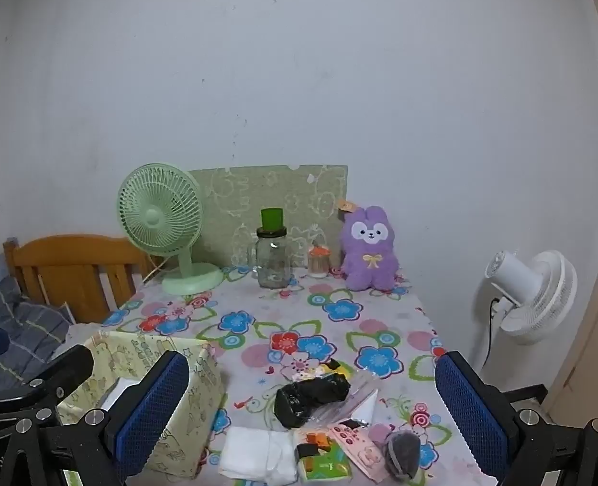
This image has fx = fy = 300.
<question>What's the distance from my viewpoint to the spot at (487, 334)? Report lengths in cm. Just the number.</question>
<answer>71.4</answer>
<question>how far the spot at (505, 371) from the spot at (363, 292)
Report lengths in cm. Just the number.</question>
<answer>85.9</answer>
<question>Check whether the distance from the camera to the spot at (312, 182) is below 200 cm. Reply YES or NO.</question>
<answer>YES</answer>
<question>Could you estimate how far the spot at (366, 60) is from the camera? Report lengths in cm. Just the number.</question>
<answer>65.5</answer>
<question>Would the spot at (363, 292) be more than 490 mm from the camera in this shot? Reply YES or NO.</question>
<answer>YES</answer>
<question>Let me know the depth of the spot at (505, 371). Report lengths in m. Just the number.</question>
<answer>0.923</answer>
